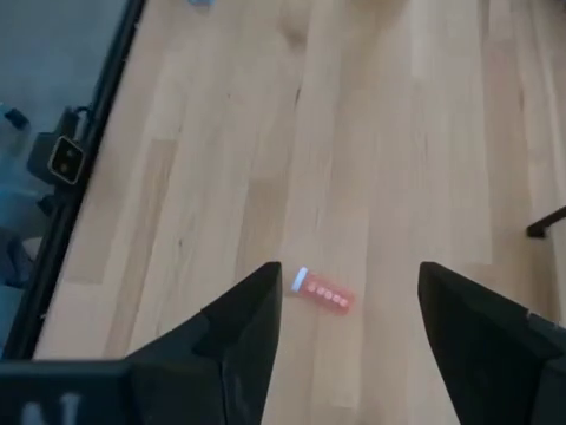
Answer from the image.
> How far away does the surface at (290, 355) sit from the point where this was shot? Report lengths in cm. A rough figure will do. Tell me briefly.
From the lens, the surface at (290, 355) is about 39 centimeters away.
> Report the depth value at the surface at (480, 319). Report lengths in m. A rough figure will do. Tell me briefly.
The z-distance from the camera to the surface at (480, 319) is 0.07 meters.
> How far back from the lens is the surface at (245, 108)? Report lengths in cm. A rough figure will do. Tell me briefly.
From where the picture was taken, the surface at (245, 108) is about 49 centimeters away.
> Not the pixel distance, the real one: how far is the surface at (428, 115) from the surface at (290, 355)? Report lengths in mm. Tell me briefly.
Taking depth into account, the surface at (428, 115) and the surface at (290, 355) are 332 millimeters apart.
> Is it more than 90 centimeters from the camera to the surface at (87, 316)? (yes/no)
No.
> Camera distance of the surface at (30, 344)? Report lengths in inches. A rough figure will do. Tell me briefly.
Along the camera's viewing axis, the surface at (30, 344) is 16 inches out.
